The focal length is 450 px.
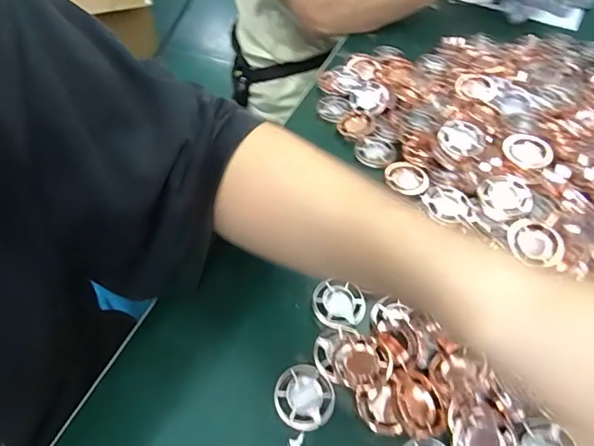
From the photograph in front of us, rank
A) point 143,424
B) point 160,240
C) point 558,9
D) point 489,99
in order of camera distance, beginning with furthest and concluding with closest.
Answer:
point 558,9 > point 489,99 > point 143,424 > point 160,240

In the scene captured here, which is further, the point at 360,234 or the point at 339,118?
the point at 339,118

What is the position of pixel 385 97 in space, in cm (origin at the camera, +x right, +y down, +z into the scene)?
(9.8, -13.9, 49.7)

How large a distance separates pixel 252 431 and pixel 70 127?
22.8cm

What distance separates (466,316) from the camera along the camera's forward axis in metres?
0.176

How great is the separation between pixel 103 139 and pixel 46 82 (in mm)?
36

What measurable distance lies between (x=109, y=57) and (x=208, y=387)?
0.739 ft

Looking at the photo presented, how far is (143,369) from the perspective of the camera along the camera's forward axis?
31.6 cm

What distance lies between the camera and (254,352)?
33.4cm

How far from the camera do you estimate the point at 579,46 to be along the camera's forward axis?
0.600m

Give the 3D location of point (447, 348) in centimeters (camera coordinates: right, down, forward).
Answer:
(10.5, 8.7, 31.2)

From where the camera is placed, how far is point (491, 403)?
0.929 feet

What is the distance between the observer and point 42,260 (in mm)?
250

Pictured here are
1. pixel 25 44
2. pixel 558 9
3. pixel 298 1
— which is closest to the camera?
pixel 25 44

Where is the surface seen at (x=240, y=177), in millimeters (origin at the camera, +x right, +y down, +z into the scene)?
(-35, -28, 274)

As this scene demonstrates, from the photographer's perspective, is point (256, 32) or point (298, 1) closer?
point (298, 1)

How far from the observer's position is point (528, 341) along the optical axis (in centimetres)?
15.9

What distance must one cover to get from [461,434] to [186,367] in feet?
0.620

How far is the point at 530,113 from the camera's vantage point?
1.498 feet

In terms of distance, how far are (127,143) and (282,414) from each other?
0.629 ft

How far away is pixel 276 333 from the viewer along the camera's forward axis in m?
0.340

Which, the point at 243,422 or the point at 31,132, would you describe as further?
the point at 243,422

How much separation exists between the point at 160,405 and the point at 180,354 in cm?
3.6
